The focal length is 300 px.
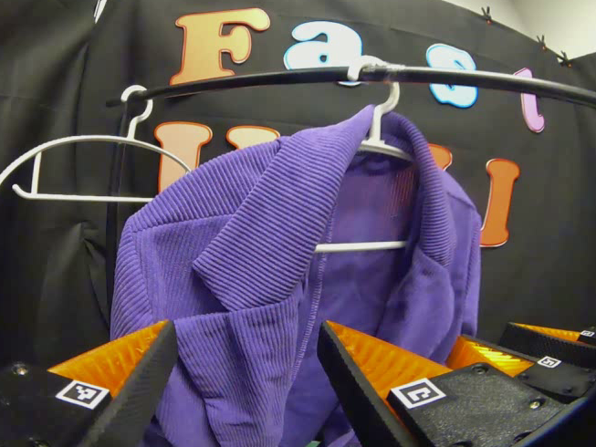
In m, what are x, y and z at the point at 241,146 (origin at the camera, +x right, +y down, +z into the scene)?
(-0.134, -0.211, 0.670)

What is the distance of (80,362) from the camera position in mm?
78

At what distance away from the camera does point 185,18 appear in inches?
24.11

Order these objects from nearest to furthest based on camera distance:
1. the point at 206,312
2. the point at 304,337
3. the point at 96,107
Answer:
the point at 206,312, the point at 304,337, the point at 96,107

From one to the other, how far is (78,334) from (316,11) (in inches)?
52.23

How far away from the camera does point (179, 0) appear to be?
59.6cm

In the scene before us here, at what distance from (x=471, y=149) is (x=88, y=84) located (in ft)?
3.827

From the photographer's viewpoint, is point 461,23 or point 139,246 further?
point 461,23

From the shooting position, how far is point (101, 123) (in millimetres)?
646

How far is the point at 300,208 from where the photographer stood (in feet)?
0.617

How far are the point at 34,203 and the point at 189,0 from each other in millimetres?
832

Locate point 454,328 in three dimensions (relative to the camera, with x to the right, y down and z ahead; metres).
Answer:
(0.190, 0.146, 0.291)

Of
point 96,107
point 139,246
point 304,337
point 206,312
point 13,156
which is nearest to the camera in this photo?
point 139,246

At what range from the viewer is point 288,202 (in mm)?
187

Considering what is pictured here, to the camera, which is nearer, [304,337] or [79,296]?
[304,337]

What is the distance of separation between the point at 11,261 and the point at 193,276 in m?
0.658

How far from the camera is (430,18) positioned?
2.159 feet

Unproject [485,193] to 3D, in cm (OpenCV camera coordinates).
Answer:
(57.5, -7.8, 75.4)

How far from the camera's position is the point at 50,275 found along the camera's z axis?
581 mm

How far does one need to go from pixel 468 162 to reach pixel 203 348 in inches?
32.92

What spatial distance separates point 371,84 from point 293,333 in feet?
2.352

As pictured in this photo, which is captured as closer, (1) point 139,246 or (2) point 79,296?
(1) point 139,246

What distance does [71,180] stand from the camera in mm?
653
